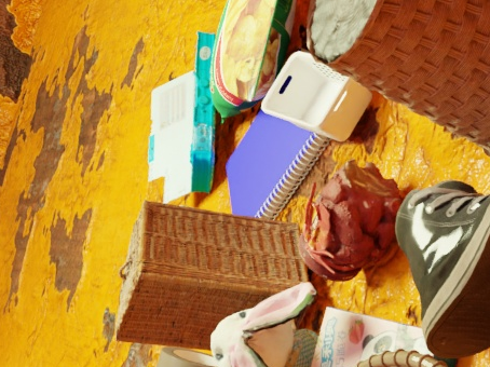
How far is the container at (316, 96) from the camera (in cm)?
109.2
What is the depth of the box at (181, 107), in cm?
144.6
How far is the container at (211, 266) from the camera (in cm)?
107.2
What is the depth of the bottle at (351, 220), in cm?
95.6
